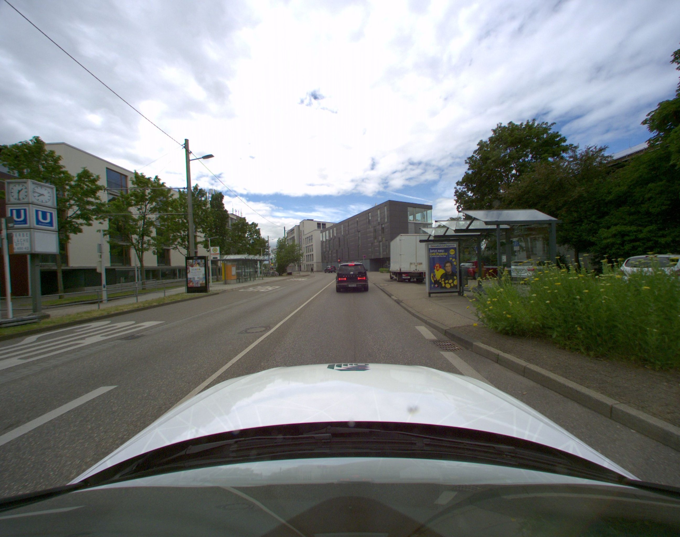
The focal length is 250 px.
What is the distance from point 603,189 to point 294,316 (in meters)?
17.3

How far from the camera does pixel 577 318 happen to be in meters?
3.90

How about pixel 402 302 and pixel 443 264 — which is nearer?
pixel 402 302

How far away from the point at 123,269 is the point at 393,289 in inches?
1172

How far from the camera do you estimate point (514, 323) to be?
4789mm

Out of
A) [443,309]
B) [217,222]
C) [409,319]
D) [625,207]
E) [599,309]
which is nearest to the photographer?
[599,309]

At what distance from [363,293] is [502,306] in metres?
8.87

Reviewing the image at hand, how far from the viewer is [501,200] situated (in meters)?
18.1

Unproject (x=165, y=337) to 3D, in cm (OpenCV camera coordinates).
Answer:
(-448, 173, 635)

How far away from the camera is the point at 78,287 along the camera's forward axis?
23408 millimetres

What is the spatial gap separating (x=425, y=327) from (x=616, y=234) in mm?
13364

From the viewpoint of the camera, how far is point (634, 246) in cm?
1208

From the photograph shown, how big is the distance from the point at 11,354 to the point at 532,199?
23060 millimetres

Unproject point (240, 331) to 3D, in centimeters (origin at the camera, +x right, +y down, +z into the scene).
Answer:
(-264, 161, 647)

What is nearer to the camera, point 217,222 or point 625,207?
point 625,207

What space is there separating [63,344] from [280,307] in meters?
5.86

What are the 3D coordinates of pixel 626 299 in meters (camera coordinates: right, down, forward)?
(3.82, 0.43, 3.45)

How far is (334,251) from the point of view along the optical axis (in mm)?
72827

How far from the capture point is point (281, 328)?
6.45 meters

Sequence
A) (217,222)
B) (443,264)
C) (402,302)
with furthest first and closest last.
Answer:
(217,222)
(443,264)
(402,302)

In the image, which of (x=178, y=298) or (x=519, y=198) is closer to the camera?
(x=178, y=298)

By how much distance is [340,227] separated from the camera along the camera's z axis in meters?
67.9

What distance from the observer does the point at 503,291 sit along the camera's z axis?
5.05m
